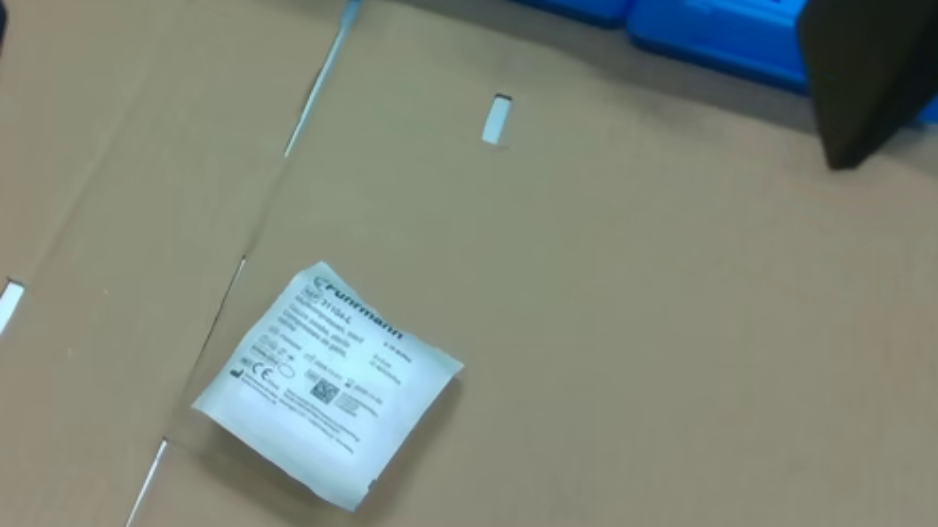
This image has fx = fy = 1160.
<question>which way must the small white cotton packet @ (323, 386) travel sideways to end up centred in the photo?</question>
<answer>right</answer>
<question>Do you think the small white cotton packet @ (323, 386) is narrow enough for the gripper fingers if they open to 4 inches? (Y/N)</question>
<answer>Y</answer>
